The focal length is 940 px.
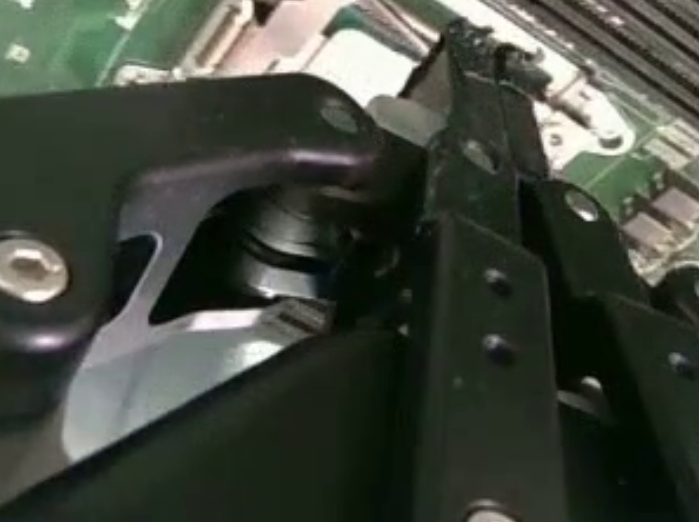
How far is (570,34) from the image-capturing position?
185 mm

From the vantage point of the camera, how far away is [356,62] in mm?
192

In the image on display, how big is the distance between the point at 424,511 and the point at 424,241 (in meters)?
0.037

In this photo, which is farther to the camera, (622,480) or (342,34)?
(342,34)

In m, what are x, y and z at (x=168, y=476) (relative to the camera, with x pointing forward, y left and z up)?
(0.068, 0.012, -0.015)

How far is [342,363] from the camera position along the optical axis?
0.275ft

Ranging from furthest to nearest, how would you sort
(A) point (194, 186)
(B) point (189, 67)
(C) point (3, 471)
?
(B) point (189, 67) → (A) point (194, 186) → (C) point (3, 471)

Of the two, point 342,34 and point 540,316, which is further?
point 342,34

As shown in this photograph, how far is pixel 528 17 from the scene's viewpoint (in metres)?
0.185

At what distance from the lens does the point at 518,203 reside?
0.121 m

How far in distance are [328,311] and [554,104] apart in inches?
4.15

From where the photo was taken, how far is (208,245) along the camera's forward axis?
0.109 meters

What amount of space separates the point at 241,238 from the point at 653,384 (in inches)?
1.89

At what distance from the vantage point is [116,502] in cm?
6.4

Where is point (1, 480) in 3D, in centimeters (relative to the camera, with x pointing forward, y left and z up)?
(7.1, 2.5, -1.6)

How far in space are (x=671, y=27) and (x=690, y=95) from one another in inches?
0.70

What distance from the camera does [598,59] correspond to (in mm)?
190

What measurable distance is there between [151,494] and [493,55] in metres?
0.105

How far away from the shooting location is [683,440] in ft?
0.267

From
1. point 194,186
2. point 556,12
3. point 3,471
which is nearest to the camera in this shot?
point 3,471

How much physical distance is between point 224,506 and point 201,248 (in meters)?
0.046

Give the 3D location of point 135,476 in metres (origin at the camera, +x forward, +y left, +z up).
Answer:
(0.066, 0.014, -0.014)
